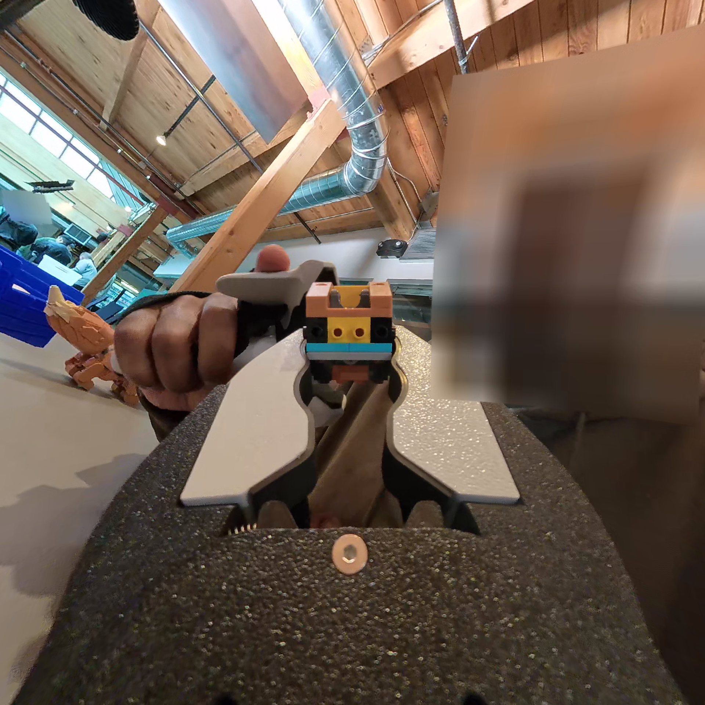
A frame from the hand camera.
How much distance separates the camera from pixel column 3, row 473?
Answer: 0.19 meters.
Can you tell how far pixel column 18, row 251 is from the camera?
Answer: 3.97 meters.
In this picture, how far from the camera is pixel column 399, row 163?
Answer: 2.64 meters.
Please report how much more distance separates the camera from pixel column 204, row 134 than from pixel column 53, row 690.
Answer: 3.81 meters.
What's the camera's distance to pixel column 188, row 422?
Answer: 0.08 meters.
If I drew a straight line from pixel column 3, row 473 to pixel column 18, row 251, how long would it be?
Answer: 5.88 meters.
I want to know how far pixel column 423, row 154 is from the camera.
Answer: 2.62 meters.
